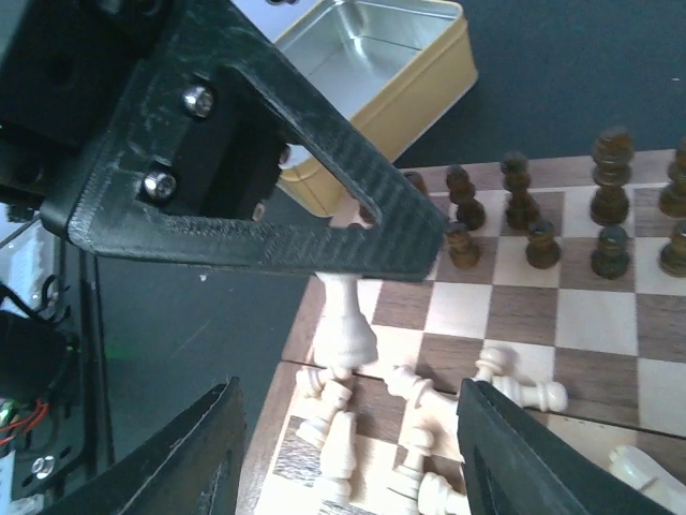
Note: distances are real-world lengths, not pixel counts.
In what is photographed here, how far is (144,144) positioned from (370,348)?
0.070 metres

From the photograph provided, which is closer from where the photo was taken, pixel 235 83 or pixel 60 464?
pixel 235 83

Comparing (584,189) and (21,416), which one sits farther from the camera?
(21,416)

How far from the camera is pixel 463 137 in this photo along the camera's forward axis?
0.312 m

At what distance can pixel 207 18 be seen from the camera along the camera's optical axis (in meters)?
0.091

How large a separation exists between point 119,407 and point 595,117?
0.396 metres

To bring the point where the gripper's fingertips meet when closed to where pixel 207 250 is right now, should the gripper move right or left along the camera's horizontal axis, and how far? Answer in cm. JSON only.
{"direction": "left", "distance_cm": 3.2}

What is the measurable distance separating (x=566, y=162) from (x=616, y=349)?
110 millimetres

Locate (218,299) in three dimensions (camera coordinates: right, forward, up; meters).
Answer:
(-0.096, 0.335, -0.033)

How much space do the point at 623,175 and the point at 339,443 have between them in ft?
0.565

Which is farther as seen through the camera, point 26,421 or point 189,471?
point 26,421

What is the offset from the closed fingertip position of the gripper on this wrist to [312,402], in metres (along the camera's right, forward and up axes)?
(-0.017, 0.127, -0.043)

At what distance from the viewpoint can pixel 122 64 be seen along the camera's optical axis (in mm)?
93

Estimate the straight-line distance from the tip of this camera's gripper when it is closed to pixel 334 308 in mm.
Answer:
23

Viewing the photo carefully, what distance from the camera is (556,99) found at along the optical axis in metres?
0.293

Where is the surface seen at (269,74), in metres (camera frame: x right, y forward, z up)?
(-0.015, 0.093, 0.041)

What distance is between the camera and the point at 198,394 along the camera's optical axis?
29.2 centimetres

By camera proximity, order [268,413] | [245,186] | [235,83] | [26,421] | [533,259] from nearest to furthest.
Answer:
[235,83], [245,186], [533,259], [268,413], [26,421]

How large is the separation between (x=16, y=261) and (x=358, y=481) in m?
0.545

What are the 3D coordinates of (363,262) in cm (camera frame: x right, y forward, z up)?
(0.6, 9.4, -0.1)

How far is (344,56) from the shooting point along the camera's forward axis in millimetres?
447

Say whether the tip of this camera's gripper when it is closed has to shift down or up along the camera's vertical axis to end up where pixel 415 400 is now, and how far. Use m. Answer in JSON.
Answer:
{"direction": "down", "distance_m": 0.029}

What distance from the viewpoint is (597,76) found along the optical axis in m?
0.288

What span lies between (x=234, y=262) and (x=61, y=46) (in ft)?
0.178

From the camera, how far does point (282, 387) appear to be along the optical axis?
236 millimetres

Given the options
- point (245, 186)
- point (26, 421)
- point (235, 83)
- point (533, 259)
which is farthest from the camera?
point (26, 421)

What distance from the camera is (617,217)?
0.199m
